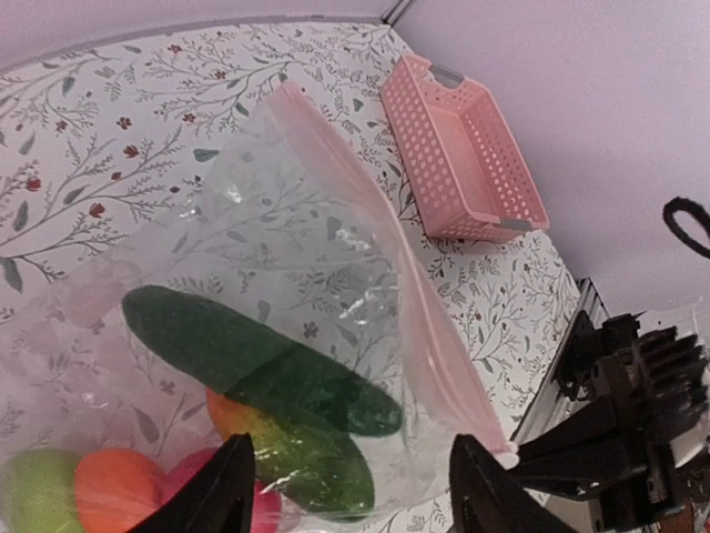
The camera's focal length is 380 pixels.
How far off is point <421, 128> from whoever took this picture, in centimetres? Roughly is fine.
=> About 48 centimetres.
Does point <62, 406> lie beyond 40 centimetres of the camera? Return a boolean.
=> false
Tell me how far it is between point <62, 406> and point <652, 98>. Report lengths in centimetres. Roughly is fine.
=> 90 centimetres
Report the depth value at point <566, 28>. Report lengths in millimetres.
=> I'd say 534 millimetres.
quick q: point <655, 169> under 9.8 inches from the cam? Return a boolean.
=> false
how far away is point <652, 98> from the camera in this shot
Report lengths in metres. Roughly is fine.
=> Approximately 0.48 metres.
